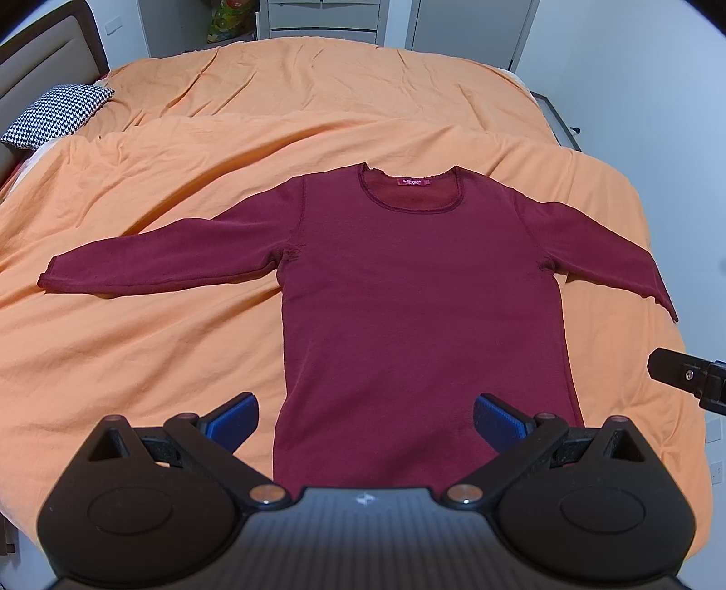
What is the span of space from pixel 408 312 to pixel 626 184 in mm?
735

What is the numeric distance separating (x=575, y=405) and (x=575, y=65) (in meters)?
2.701

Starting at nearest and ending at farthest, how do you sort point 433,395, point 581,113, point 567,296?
point 433,395, point 567,296, point 581,113

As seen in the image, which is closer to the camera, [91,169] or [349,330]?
[349,330]

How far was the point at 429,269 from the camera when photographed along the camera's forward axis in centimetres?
45.7

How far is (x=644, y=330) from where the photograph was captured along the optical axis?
45.7 centimetres

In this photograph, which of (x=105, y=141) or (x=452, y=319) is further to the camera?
(x=105, y=141)

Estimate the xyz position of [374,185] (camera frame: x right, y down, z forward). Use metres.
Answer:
(0.012, -0.211, 0.521)

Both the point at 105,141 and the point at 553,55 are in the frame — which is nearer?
the point at 105,141

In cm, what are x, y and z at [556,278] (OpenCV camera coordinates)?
(30.0, -6.0, 47.7)

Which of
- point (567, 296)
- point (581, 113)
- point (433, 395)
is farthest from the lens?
point (581, 113)

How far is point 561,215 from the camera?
1.735ft

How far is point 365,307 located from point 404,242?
123 millimetres

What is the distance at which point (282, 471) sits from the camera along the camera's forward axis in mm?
324

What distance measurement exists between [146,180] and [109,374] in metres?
0.386

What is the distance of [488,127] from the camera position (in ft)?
2.724

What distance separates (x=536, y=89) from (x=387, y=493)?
10.363 feet

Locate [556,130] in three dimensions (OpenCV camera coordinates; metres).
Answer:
(1.405, -1.376, 1.952)

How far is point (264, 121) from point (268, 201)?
237 mm

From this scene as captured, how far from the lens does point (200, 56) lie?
3.490 ft

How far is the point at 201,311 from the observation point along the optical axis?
0.396m

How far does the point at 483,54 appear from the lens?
1943 mm

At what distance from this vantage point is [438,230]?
489 millimetres
